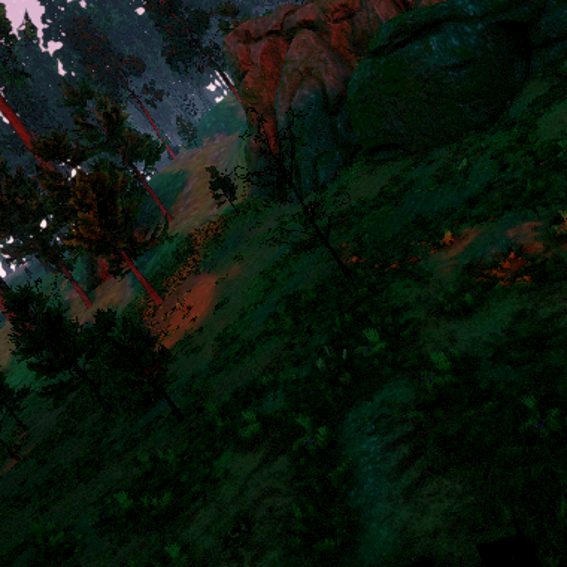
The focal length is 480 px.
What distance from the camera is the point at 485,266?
401 inches

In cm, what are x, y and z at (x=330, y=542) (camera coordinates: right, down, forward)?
(52, 292, 541)

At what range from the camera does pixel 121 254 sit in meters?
26.7

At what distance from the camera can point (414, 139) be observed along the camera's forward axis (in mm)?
20090

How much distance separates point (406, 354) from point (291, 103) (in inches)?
885

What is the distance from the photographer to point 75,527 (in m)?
10.4

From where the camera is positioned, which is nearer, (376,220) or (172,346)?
(376,220)

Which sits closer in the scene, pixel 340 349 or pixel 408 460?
pixel 408 460

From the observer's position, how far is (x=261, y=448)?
871 cm

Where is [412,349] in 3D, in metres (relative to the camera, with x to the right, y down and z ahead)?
(2.26, 1.18, 8.56)

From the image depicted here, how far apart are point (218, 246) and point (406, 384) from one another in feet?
73.1

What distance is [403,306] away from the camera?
10.7 m

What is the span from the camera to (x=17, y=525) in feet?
42.4

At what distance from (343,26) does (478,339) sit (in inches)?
1083

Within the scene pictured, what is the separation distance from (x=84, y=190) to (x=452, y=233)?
1961 cm

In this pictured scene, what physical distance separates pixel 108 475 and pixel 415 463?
9314 millimetres

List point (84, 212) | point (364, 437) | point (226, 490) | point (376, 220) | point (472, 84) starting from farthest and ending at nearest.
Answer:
point (84, 212) → point (472, 84) → point (376, 220) → point (226, 490) → point (364, 437)

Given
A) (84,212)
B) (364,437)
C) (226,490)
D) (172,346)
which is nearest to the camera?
(364,437)

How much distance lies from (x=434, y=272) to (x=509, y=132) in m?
6.45

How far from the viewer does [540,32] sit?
713 inches

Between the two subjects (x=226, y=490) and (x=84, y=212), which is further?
(x=84, y=212)

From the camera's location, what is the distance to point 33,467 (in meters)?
18.3

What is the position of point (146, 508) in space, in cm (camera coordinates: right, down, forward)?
(-260, 427, 894)
